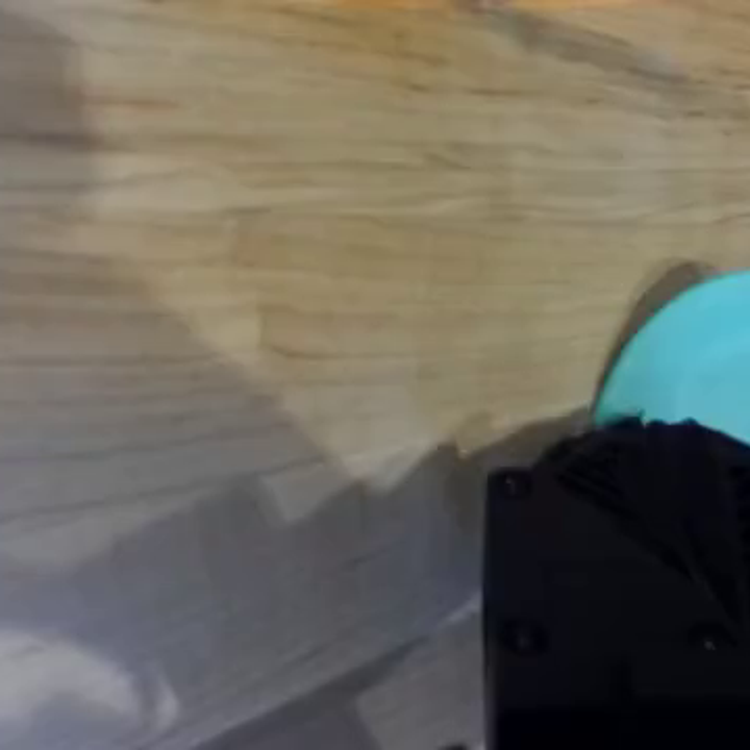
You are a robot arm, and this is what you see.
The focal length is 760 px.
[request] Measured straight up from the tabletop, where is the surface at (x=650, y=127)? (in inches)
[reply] Its height is 0.0 inches.
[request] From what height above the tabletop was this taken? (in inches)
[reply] It's 4.7 inches up.
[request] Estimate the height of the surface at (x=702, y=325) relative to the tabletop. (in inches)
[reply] Its height is 1.1 inches.
